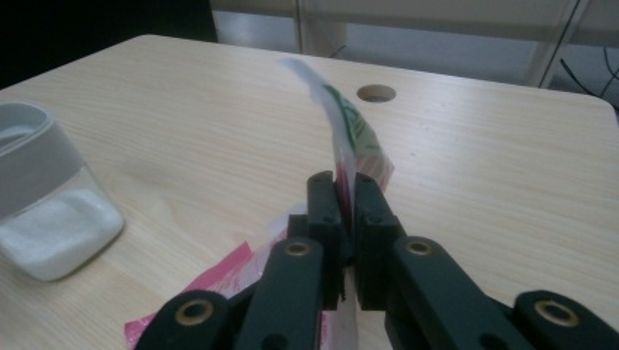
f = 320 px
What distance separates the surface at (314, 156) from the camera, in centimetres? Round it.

32 centimetres

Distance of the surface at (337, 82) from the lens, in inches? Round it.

17 inches

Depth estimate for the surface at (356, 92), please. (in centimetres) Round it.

42 centimetres

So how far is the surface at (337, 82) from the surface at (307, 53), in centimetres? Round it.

155 centimetres

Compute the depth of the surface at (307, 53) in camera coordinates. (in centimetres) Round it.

187 centimetres

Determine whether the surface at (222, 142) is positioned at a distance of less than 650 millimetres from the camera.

Yes

